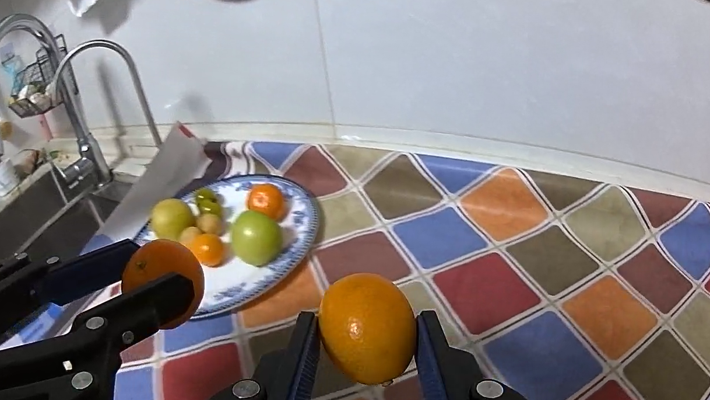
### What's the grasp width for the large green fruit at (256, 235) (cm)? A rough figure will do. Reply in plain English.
Around 5 cm across.

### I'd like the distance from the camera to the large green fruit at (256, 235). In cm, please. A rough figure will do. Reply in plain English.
About 29 cm.

